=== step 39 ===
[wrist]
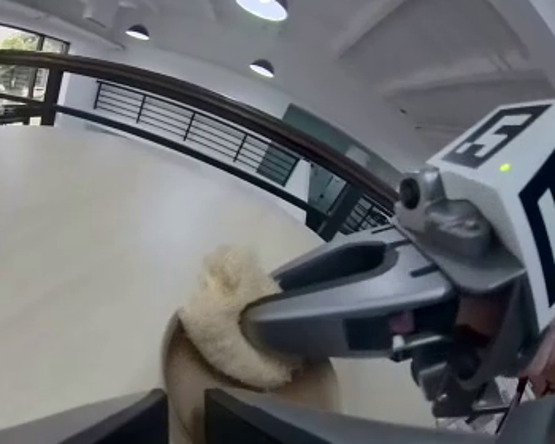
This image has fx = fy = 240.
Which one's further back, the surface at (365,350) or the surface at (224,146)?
The surface at (224,146)
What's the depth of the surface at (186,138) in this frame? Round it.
5.34 meters
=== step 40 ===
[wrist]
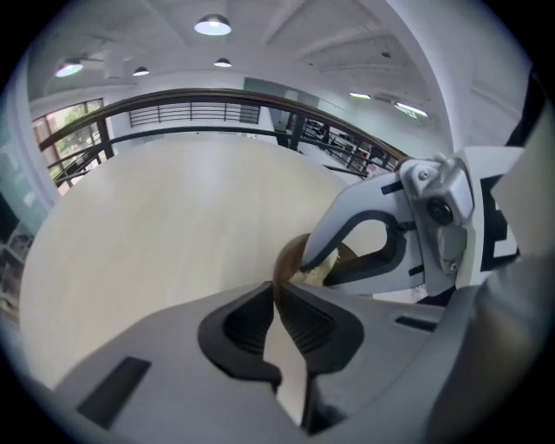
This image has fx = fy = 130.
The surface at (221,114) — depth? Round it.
3.94 meters
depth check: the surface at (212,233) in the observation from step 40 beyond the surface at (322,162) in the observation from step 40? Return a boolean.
False
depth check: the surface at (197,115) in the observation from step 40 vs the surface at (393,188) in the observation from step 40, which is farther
The surface at (197,115) in the observation from step 40
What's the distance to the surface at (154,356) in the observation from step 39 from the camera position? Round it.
0.13 meters
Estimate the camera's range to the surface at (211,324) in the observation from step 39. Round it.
0.11 meters
